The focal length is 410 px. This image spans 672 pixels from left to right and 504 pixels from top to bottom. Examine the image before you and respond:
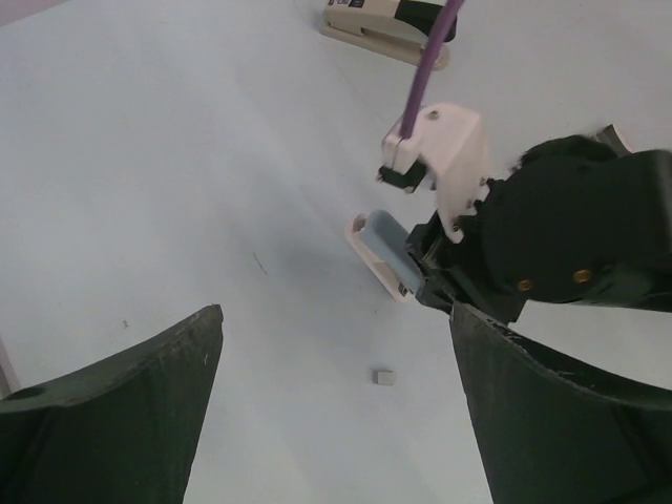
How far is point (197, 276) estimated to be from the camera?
409 millimetres

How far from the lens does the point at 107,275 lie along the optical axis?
0.40m

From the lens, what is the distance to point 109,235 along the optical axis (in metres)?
0.41

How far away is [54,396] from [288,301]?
1.096 ft

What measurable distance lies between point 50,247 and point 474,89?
487mm

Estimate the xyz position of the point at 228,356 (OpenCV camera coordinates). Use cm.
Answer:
(-10.7, 9.7, 39.3)

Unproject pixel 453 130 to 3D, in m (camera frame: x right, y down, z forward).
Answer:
(0.066, -0.072, 0.238)

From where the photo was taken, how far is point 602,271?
0.477 feet

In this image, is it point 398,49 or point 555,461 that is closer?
point 555,461

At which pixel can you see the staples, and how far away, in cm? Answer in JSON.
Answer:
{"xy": [384, 375], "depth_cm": 39.4}

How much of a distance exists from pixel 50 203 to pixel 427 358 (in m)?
0.41

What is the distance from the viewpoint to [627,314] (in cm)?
42.3

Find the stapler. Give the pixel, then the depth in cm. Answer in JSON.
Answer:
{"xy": [383, 244], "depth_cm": 33.7}

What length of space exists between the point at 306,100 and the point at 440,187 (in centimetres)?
28.1

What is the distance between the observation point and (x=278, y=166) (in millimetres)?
441

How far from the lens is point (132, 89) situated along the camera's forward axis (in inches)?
17.77

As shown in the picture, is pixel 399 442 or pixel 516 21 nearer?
pixel 399 442

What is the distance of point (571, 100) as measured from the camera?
1.569 ft
